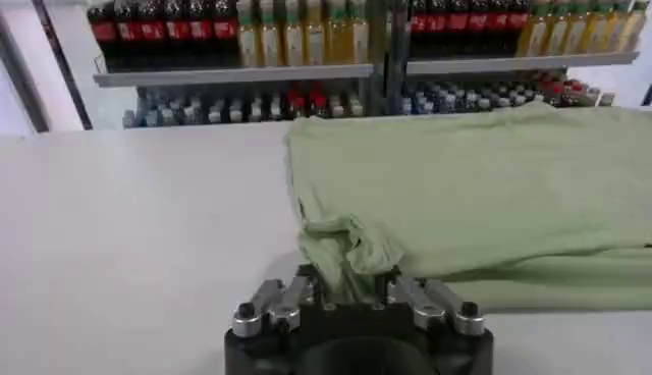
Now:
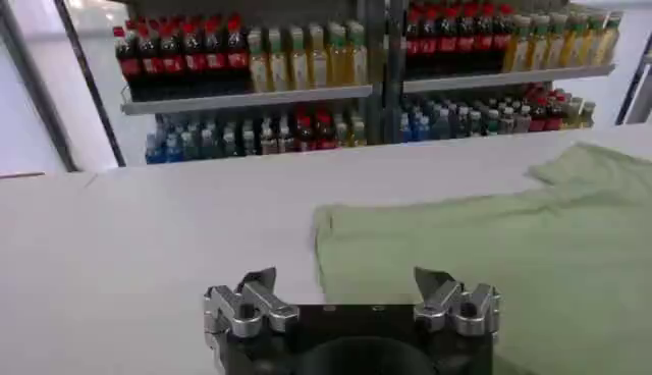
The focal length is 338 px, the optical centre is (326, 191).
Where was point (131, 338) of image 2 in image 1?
out of view
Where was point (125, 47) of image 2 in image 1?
[99, 9]
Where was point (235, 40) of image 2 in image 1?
[223, 7]
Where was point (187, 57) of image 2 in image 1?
[169, 24]
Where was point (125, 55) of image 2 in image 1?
[99, 18]
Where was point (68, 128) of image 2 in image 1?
[46, 104]
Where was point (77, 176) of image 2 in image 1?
out of view
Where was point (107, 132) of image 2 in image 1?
[76, 104]
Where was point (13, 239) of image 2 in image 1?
out of view
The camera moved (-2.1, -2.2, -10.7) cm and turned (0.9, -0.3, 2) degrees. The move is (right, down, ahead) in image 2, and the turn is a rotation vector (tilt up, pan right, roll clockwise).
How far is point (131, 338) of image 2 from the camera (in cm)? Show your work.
Same point in image 1: out of view, so can't triangulate
Estimated depth: about 27.9 cm
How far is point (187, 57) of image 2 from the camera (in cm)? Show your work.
Same point in image 1: (169, 24)
Lens distortion: small
Corrected for the turn = (169, 24) rotated by (-0.9, 0.3, -2) degrees = (167, 36)
Parallax in y = 36 - 57 = -21 px
Pixels from centre = 36 - 191 = -155 px
Depth = (focal length * move down - pixels from centre * move ahead) / parallax = (338 * (-2.2) - (-155) * (-10.7)) / (-21) = (-743.6 - 1658.5) / (-21) = -2402.1 / (-21) = 114.4 cm
